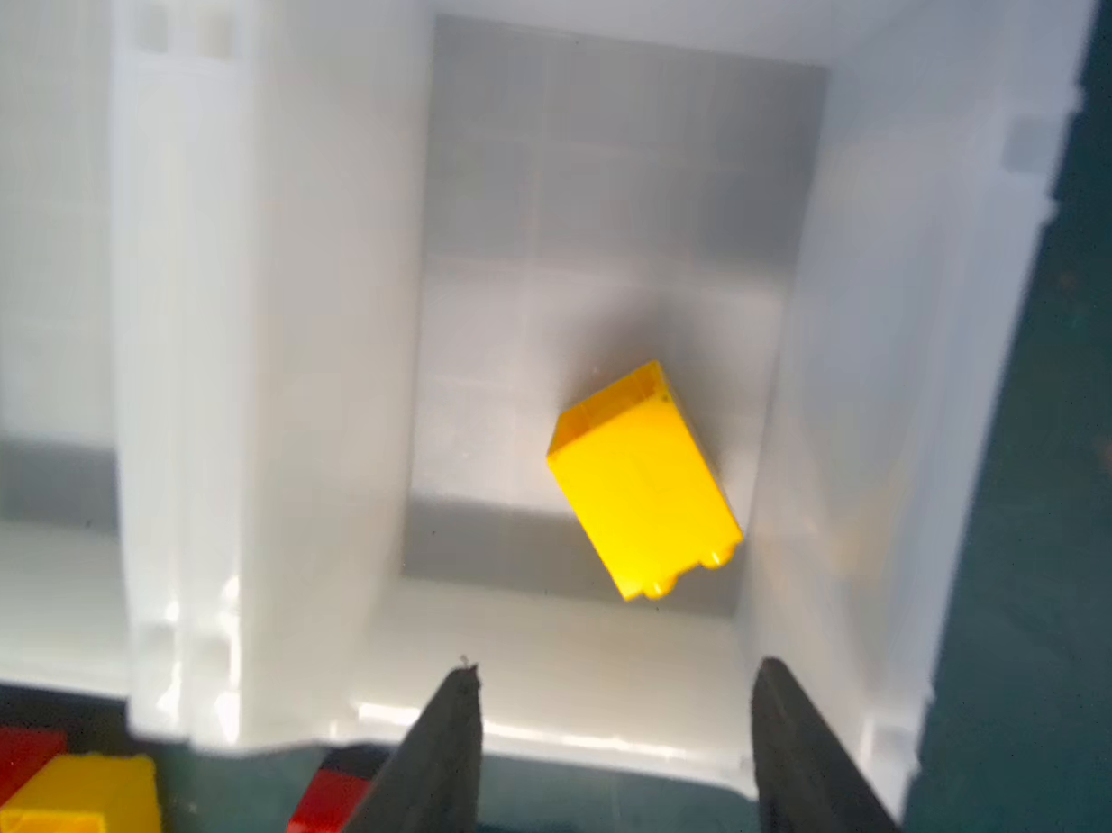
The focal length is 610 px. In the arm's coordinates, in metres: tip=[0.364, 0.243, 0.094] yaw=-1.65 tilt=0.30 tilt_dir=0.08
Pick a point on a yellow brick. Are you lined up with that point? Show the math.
Yellow brick: pixel (627, 464)
Going straight down, the gripper lands at: (605, 550)
Gap right in the picture: about 0.005 m
Gap up in the picture: about 0.019 m
Picture right, in the arm's axes = (cos(yaw), sin(yaw)) = (cos(-1.65), sin(-1.65)) = (-0.079, -0.997)
Picture up, in the arm's axes = (-sin(yaw), cos(yaw)) = (0.997, -0.079)
Move = gap right * picture right + gap up * picture up = 0.005 * (-0.079, -0.997) + 0.019 * (0.997, -0.079) = (0.019, -0.006) m
Target = tip + move = (0.364, 0.243) + (0.019, -0.006) = (0.383, 0.237) m
Length of the move = sqrt(0.019^2 + (-0.006)^2) = 0.01992 m
Lined up (within 0.02 m)? 0.01992 < 0.02, so yes
